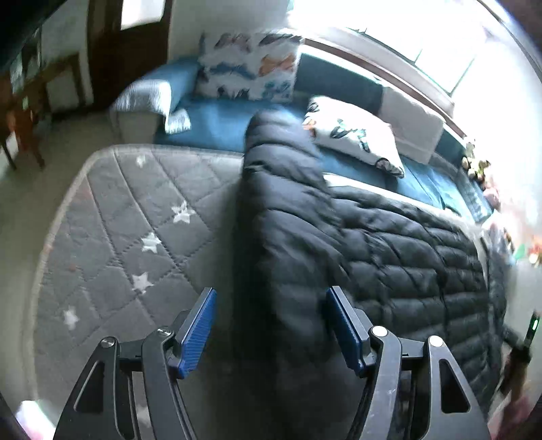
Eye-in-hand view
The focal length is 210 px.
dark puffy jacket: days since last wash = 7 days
Q1. Find which of the point @ column 136, row 237 and the blue daybed cushion @ column 217, row 125 lies farther from the camera.
A1. The blue daybed cushion.

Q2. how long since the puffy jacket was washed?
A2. 7 days

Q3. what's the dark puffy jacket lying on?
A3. It's lying on a grey quilted surface.

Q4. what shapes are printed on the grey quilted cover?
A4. It has small light-coloured stars on it.

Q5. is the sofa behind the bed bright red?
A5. No, the sofa is blue.

